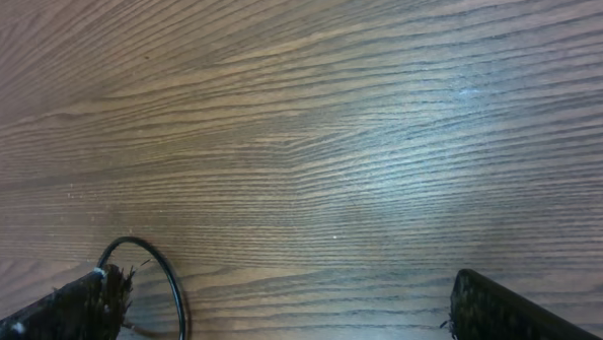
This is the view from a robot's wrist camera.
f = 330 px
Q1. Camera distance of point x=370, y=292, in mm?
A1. The camera is 212 mm from point x=370, y=292.

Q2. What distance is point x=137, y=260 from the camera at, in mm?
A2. About 296 mm from the camera.

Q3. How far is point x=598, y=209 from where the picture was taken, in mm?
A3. Depth: 168 mm.

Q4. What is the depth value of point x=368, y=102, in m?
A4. Somewhere near 0.214 m.

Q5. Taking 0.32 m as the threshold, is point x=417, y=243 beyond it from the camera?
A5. no

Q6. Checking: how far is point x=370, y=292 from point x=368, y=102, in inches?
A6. It comes to 4.8 in.

